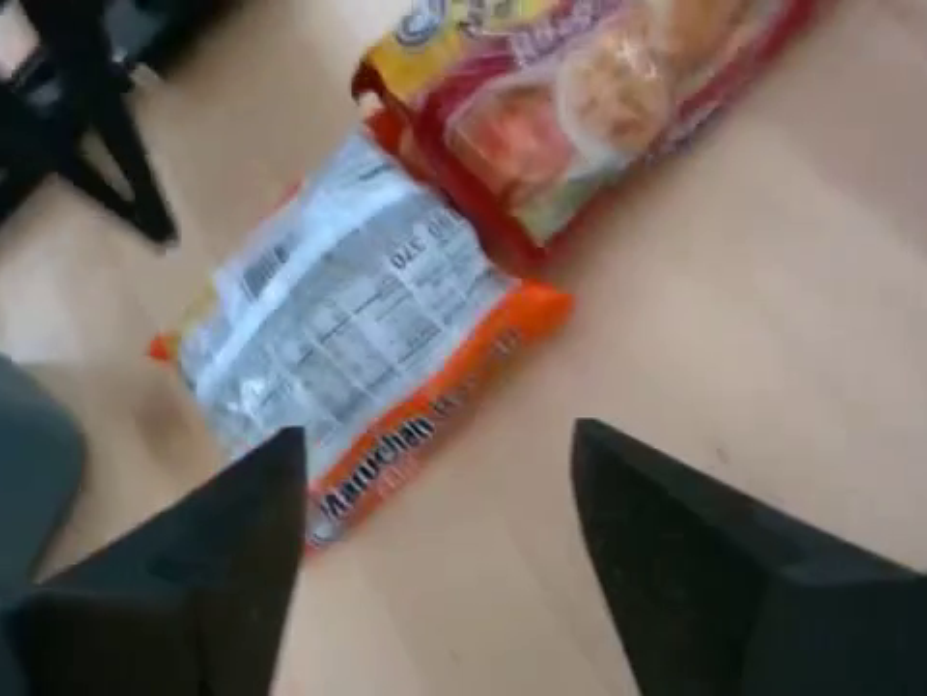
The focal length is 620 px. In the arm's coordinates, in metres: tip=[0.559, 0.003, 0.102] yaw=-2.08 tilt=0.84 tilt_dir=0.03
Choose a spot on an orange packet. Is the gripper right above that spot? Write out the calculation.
Orange packet: at (352, 348)
Going straight down, the gripper lands at: (582, 502)
Offset right in the image ≈ -0.064 m
Offset up in the image ≈ 0.051 m
Image right, in the arm's axes = (cos(yaw), sin(yaw)) = (cos(-2.08), sin(-2.08)) = (-0.487, -0.873)
Image up, in the arm's axes = (-sin(yaw), cos(yaw)) = (0.873, -0.487)
Move = offset right × image right + offset up × image up = -0.064 × (-0.487, -0.873) + 0.051 × (0.873, -0.487) = (0.076, 0.031) m
New position = tip + move = (0.559, 0.003) + (0.076, 0.031) = (0.635, 0.034) m
Distance to move = √(0.076² + 0.031²) = 0.082 m
Lined up (within 0.02 m)? 0.082 ≥ 0.02, so no
